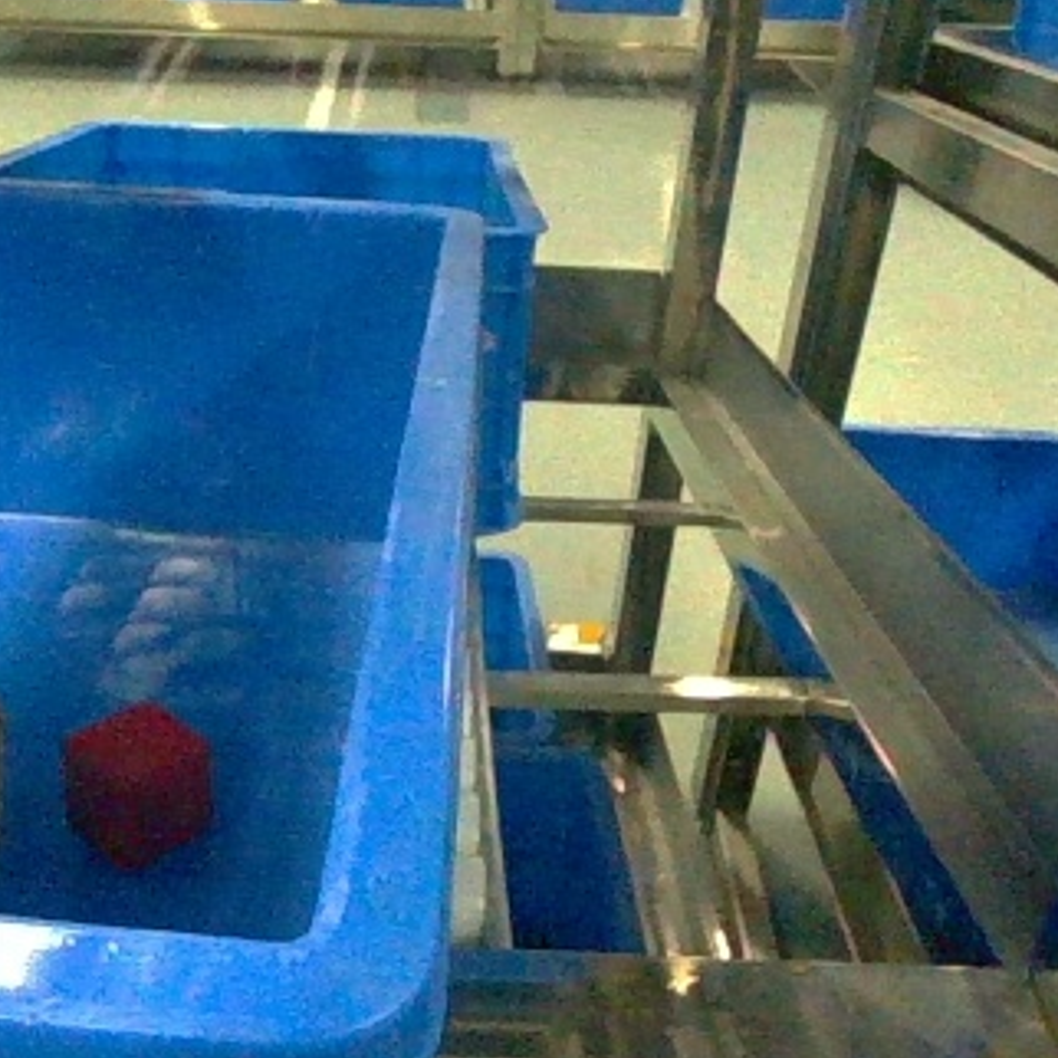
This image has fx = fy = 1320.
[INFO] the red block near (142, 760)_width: 5.3 centimeters
